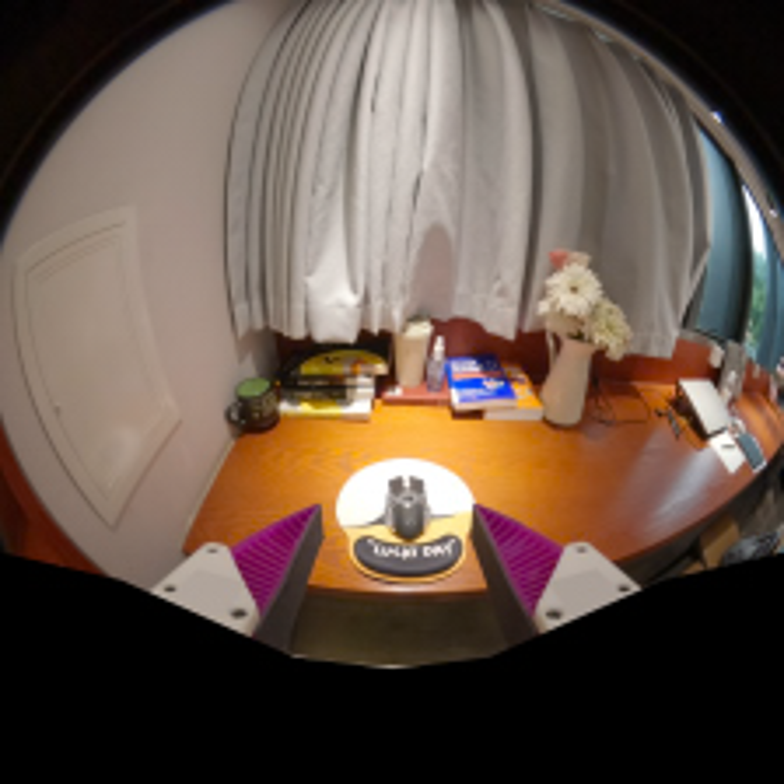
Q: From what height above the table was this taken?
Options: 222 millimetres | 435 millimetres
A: 435 millimetres
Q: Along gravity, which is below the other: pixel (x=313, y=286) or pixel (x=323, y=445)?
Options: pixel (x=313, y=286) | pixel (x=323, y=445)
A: pixel (x=323, y=445)
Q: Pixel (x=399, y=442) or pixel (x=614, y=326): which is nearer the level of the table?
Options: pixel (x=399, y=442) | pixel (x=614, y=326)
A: pixel (x=399, y=442)
